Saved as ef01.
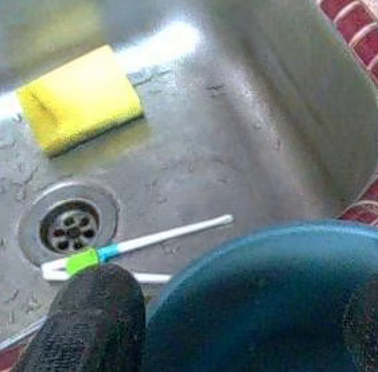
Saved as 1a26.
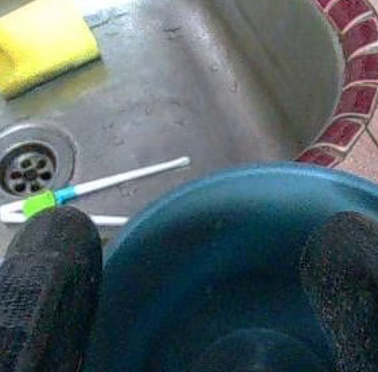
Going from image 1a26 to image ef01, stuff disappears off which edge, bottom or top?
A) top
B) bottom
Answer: B
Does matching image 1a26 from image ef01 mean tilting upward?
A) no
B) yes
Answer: A
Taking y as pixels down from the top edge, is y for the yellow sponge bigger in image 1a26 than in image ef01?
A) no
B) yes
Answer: A
